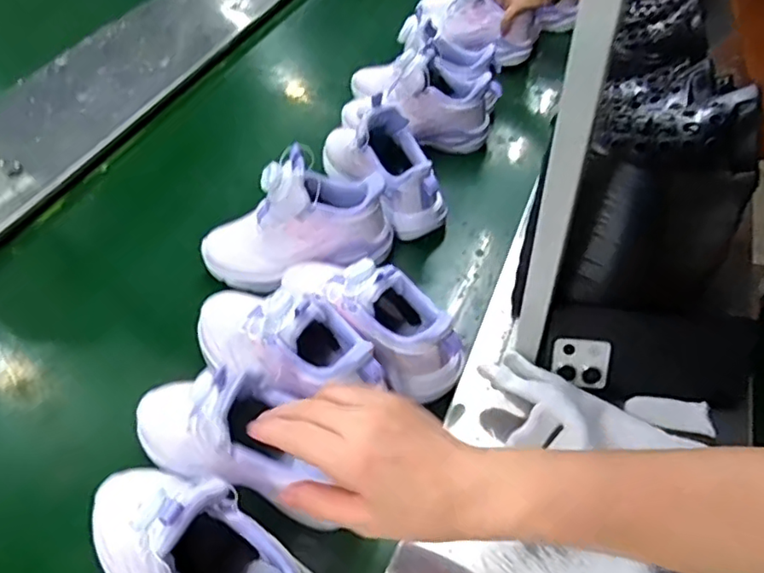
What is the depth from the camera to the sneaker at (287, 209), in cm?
63.0
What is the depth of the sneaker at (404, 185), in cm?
69.6
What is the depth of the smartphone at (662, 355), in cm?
50.4
